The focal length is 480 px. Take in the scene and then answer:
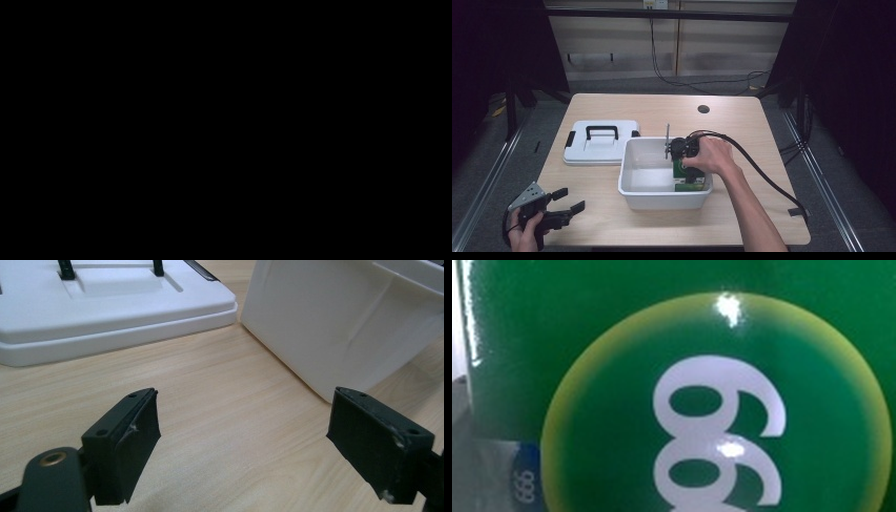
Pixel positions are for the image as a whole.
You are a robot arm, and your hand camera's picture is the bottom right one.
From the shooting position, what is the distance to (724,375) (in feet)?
0.237

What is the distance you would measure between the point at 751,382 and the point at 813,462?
1.7 cm

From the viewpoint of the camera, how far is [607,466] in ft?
0.251

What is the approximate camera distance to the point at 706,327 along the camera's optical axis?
70 millimetres

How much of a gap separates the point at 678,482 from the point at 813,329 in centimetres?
3.1

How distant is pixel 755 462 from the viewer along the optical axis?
76 millimetres

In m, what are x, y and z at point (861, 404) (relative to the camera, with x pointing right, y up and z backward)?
(0.029, -0.003, -0.075)

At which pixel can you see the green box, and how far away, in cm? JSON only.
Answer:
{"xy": [720, 396], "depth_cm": 7.3}

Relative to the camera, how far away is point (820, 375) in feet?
0.239

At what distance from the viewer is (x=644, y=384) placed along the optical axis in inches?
2.86

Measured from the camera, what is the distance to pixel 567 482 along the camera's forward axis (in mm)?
78

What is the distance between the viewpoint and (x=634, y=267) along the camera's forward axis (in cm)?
6.8

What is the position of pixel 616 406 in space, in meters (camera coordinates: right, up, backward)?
(-0.009, -0.003, -0.074)

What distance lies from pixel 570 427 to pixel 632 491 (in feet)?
0.047
